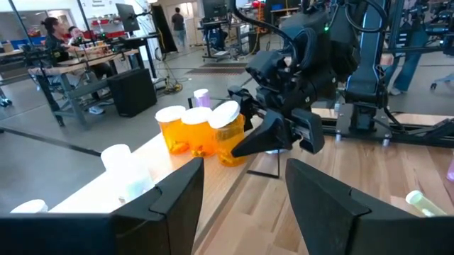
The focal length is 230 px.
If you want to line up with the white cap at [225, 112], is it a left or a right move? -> The white cap at [225, 112]? left.
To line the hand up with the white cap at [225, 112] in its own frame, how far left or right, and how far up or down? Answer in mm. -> Go 14 millimeters to the left and 31 millimeters down.
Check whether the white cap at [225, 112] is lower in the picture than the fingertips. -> No.
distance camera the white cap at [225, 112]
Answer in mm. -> Estimated at 315 millimeters.
